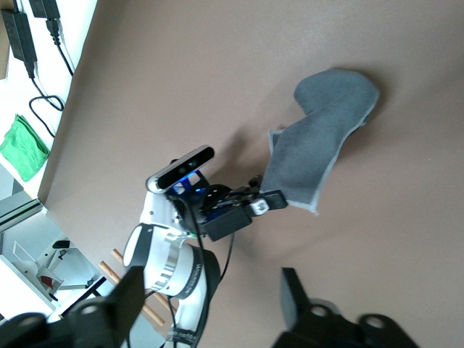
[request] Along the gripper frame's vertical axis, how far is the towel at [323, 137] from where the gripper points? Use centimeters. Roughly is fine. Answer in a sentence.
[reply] The TCP, moving up or down in gripper coordinates to center on the towel at [323, 137], needs to go 8 cm up.
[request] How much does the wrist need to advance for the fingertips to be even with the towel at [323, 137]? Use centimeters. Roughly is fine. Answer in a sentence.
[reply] Along the gripper's pointing direction, the towel at [323, 137] lies ahead of the fingertips by 19 cm.
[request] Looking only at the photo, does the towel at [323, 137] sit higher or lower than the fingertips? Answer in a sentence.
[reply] In the photo, the towel at [323, 137] appears higher than the fingertips.
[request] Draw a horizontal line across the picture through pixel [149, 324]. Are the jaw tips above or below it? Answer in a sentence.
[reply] In the picture, the jaw tips are above pixel [149, 324].
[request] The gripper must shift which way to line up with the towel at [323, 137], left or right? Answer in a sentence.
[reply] Horizontally, the towel at [323, 137] is offset from the gripper to the right.
